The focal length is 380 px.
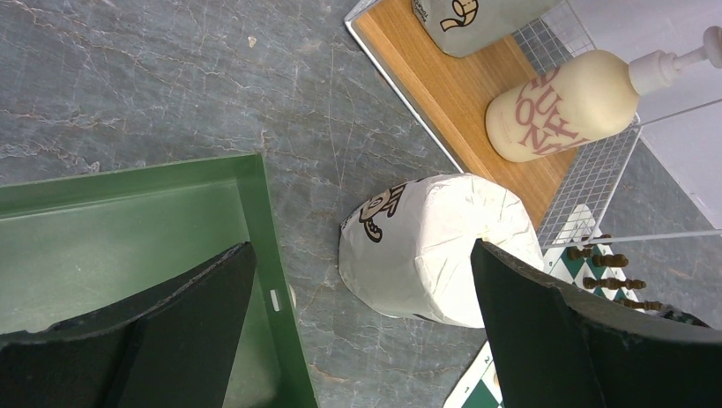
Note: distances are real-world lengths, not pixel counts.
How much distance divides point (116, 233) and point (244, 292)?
150mm

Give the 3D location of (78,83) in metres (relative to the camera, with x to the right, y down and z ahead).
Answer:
(-0.179, -0.076, 0.241)

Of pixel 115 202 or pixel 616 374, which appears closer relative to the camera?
pixel 616 374

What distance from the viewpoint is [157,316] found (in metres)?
0.08

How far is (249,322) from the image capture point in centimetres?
26.5

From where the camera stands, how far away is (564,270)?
45.2 cm

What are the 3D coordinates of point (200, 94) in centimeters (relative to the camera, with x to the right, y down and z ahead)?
(-11.7, -8.0, 27.7)

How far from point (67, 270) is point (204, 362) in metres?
0.17

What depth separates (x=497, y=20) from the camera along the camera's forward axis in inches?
13.25

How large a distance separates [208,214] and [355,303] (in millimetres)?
134

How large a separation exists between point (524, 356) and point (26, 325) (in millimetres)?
254

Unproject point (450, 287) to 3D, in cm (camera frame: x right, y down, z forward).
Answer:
(5.3, 4.9, 22.2)

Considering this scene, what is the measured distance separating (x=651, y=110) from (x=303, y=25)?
54.0 cm

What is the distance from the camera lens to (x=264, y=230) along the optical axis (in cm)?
24.0

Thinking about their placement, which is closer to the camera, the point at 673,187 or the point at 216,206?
the point at 216,206

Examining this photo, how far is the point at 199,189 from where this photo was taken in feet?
0.87

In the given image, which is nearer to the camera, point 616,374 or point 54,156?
point 616,374

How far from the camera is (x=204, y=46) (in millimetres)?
284

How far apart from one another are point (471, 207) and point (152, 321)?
0.646ft

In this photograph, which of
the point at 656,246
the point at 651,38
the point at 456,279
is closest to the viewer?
the point at 456,279

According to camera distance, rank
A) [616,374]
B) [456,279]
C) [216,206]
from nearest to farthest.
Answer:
[616,374]
[456,279]
[216,206]

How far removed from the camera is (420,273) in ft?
0.71

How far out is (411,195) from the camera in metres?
0.24
